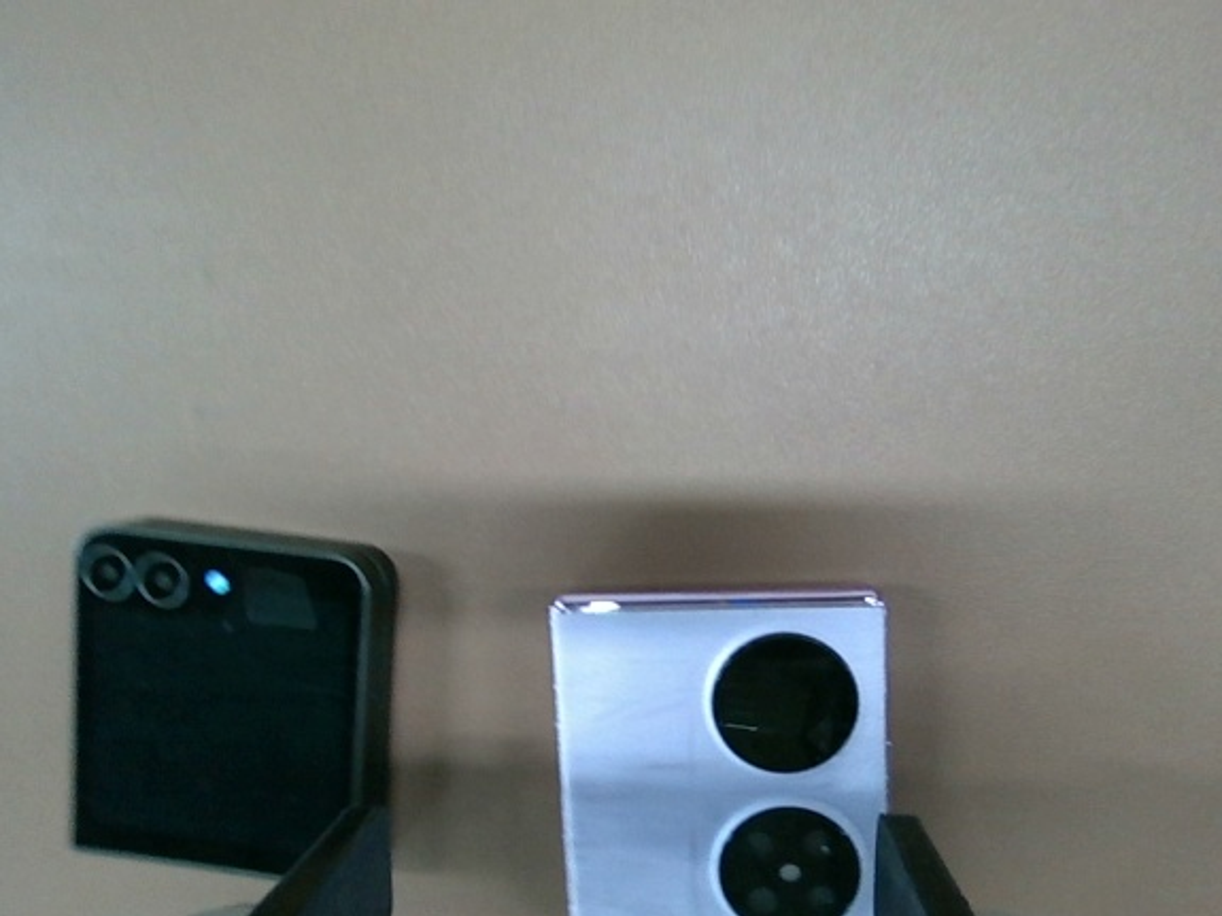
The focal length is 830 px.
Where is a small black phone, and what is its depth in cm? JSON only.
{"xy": [234, 649], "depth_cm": 19.2}
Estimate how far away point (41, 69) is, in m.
0.19
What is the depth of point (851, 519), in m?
0.19
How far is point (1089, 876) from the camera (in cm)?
19.6
